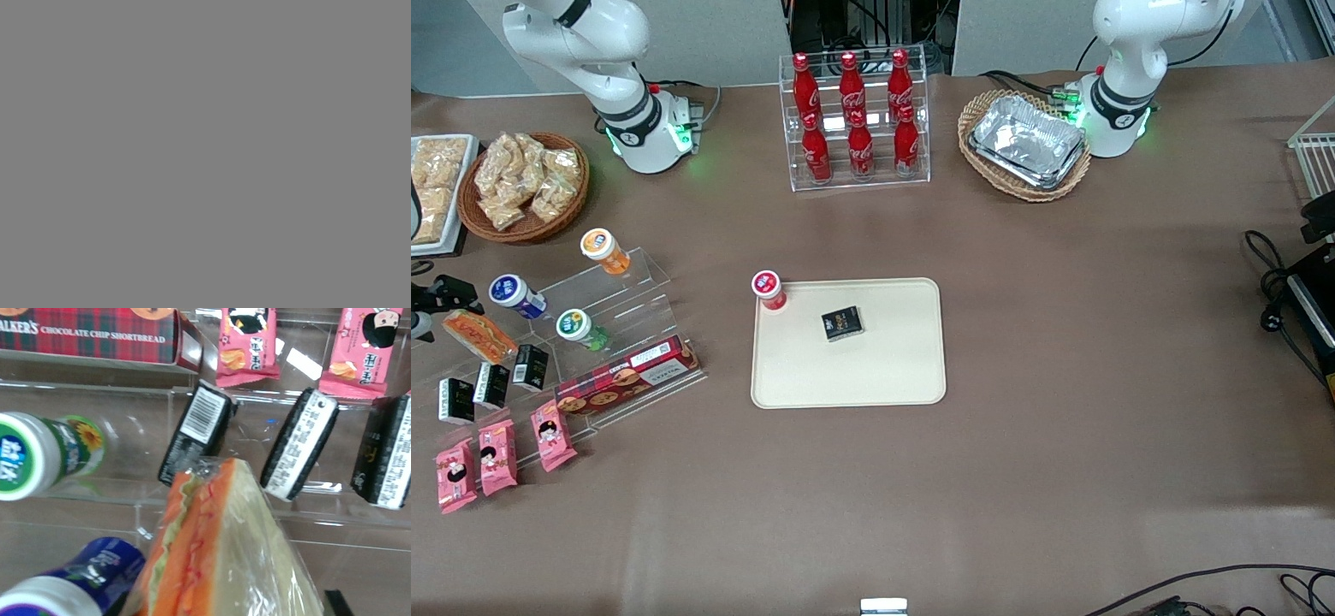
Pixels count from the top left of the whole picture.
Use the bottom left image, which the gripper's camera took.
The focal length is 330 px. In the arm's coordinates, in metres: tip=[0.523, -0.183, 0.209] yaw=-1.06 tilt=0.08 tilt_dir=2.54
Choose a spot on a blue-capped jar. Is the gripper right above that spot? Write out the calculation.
Blue-capped jar: at (46, 606)
Where the gripper would land: (235, 595)
Gap right in the image ≈ -0.082 m
Gap up in the image ≈ 0.000 m
Image right, in the arm's axes = (cos(yaw), sin(yaw)) = (cos(-1.06), sin(-1.06)) = (0.489, -0.872)
Image up, in the arm's axes = (-sin(yaw), cos(yaw)) = (0.872, 0.489)
Move = gap right × image right + gap up × image up = -0.082 × (0.489, -0.872) + 0.000 × (0.872, 0.489) = (-0.040, 0.072) m
New position = tip + move = (0.523, -0.183) + (-0.040, 0.072) = (0.483, -0.111) m
Length of the move = √((-0.040)² + 0.072²) = 0.082 m
Lined up (within 0.02 m)? 0.082 ≥ 0.02, so no
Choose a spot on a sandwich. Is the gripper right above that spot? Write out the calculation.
Sandwich: at (226, 571)
Where the gripper would land: (235, 595)
Gap right in the image ≈ -0.001 m
Gap up in the image ≈ 0.017 m
Image right, in the arm's axes = (cos(yaw), sin(yaw)) = (cos(-1.06), sin(-1.06)) = (0.489, -0.872)
Image up, in the arm's axes = (-sin(yaw), cos(yaw)) = (0.872, 0.489)
Move = gap right × image right + gap up × image up = -0.001 × (0.489, -0.872) + 0.017 × (0.872, 0.489) = (0.014, 0.009) m
New position = tip + move = (0.523, -0.183) + (0.014, 0.009) = (0.537, -0.174) m
Length of the move = √(0.014² + 0.009²) = 0.017 m
Lined up (within 0.02 m)? 0.017 < 0.02, so yes
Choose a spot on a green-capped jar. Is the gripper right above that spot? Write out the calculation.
Green-capped jar: at (26, 455)
Where the gripper would land: (235, 595)
Gap right in the image ≈ -0.132 m
Gap up in the image ≈ 0.063 m
Image right, in the arm's axes = (cos(yaw), sin(yaw)) = (cos(-1.06), sin(-1.06)) = (0.489, -0.872)
Image up, in the arm's axes = (-sin(yaw), cos(yaw)) = (0.872, 0.489)
Move = gap right × image right + gap up × image up = -0.132 × (0.489, -0.872) + 0.063 × (0.872, 0.489) = (-0.010, 0.146) m
New position = tip + move = (0.523, -0.183) + (-0.010, 0.146) = (0.513, -0.037) m
Length of the move = √((-0.010)² + 0.146²) = 0.146 m
Lined up (within 0.02 m)? 0.146 ≥ 0.02, so no
